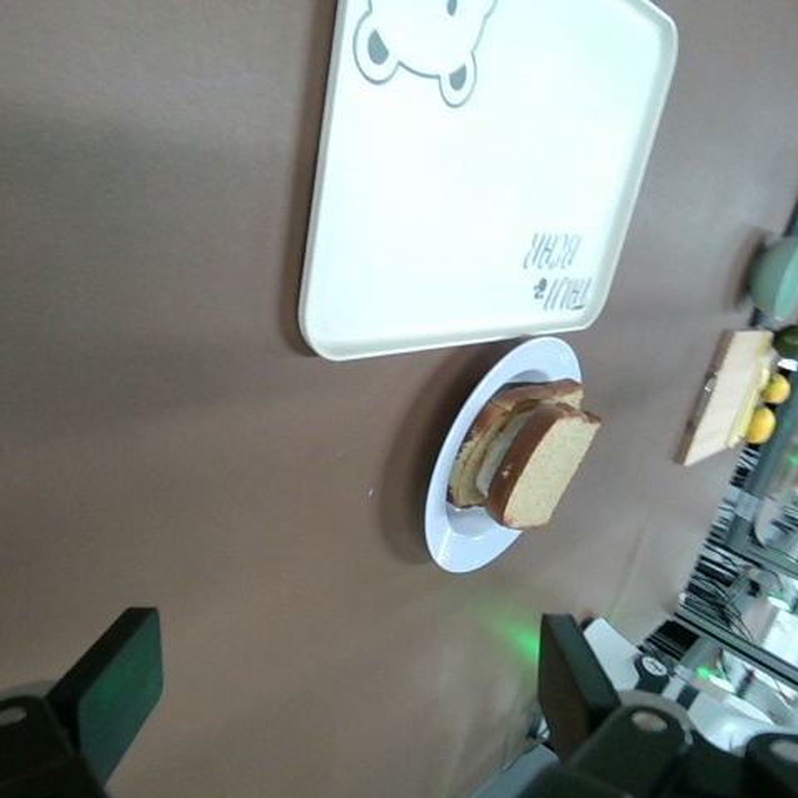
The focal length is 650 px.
For the plate seen at x=464, y=539 versus the cream bear-print tray seen at x=491, y=125 in the camera frame, the vertical direction is down.
Relative to the gripper, the plate seen at x=464, y=539 is on the right.
Looking at the cream bear-print tray seen at x=491, y=125, you'd find the gripper off to the left in this shot.
